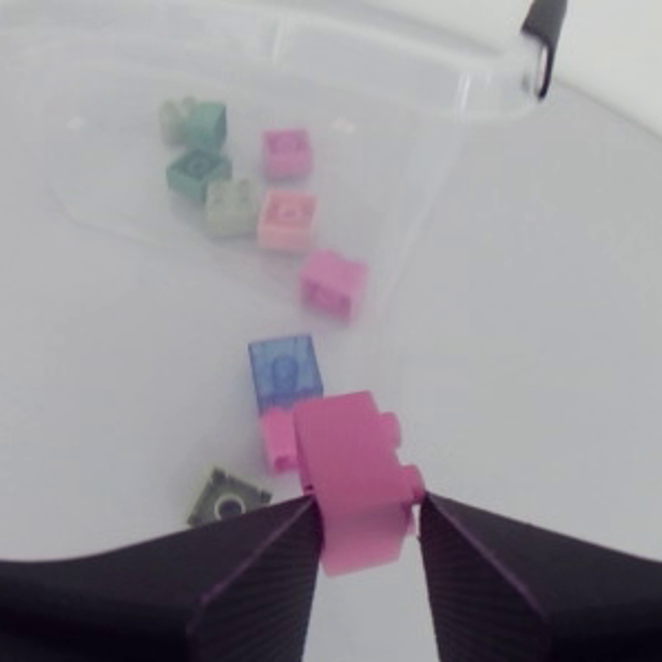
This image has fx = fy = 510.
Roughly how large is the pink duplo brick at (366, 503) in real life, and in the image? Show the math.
Actual span ≈ 3.8 cm
Edges: (341, 397), (381, 562)
Apparent span = √((381 − 341)² + (562 − 397)²) = 170 px
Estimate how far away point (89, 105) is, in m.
0.182
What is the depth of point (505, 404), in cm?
27.1
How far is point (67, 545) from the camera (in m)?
0.197
